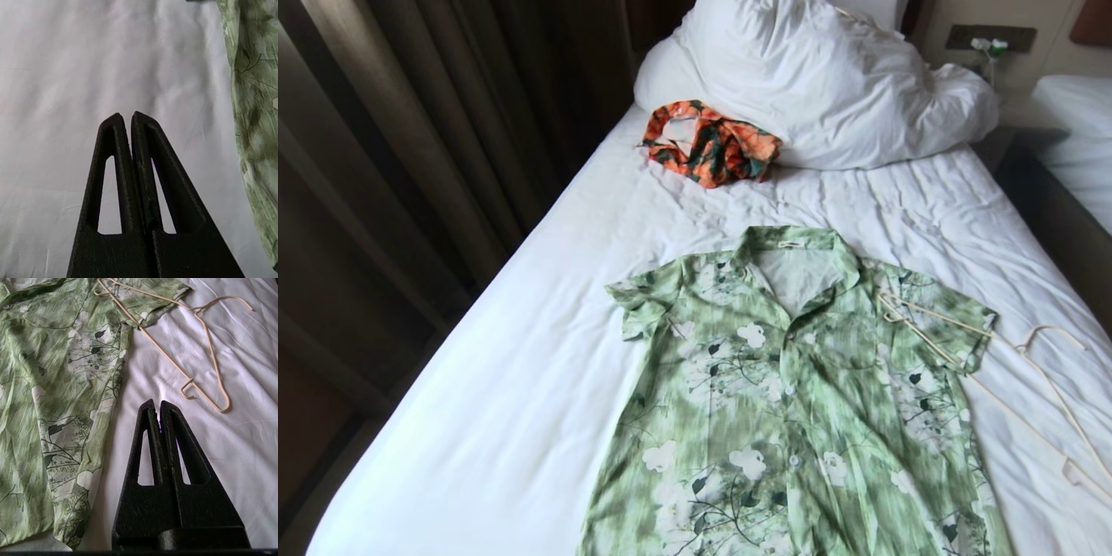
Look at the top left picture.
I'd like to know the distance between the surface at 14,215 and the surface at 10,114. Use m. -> Straight line: 0.111 m.
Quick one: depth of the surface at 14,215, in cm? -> Looks like 29.7 cm.
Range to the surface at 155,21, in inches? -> The depth is 19.4 in.
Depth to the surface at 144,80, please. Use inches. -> The depth is 16.5 in.
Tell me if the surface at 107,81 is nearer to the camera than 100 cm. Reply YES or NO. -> YES
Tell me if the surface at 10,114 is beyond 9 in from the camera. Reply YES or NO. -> YES
